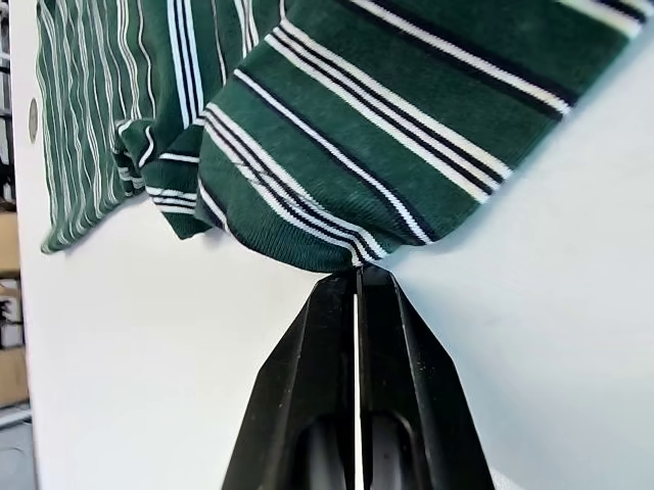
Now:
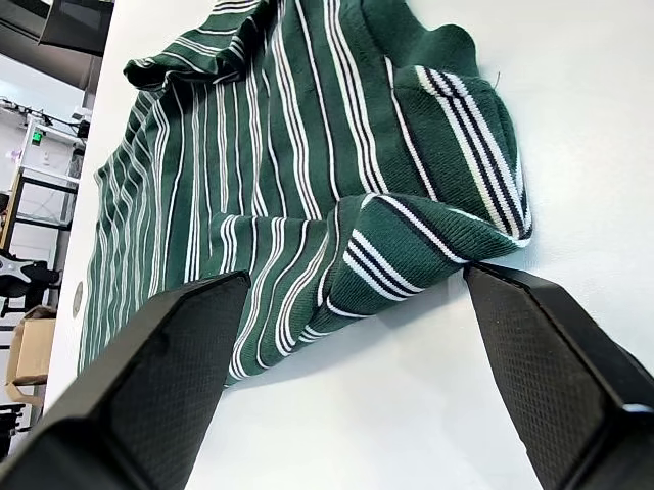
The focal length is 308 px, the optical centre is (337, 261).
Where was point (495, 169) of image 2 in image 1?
moved
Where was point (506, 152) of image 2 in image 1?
moved
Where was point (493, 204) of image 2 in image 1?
moved
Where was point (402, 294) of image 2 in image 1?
moved
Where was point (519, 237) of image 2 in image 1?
moved
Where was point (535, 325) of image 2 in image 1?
on the gripper
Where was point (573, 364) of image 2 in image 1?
on the gripper
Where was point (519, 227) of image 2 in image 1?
moved
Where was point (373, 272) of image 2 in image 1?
moved
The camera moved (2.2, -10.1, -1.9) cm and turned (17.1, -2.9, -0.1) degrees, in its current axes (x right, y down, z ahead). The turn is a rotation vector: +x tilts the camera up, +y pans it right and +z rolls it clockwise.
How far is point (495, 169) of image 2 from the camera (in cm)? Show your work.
Match in image 1: it moved, so can't triangulate
Estimated depth ~ 10.5 cm
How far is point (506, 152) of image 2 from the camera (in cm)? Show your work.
Match in image 1: it moved, so can't triangulate
Estimated depth ~ 10.4 cm
